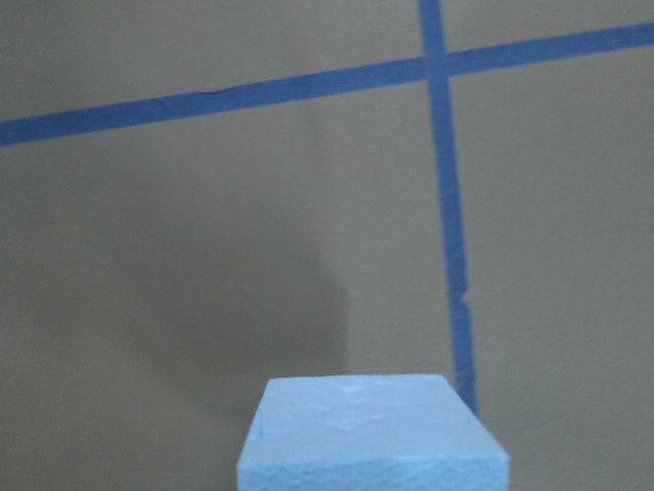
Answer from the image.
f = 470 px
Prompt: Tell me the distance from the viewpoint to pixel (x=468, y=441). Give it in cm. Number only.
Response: 11.9

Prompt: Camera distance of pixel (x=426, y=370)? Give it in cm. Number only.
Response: 22.3

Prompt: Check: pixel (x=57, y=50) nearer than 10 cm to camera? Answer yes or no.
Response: No

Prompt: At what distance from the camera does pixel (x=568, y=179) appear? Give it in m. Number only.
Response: 0.218

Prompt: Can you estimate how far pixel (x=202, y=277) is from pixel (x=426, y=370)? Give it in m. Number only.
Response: 0.112

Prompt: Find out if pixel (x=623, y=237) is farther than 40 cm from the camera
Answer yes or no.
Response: No

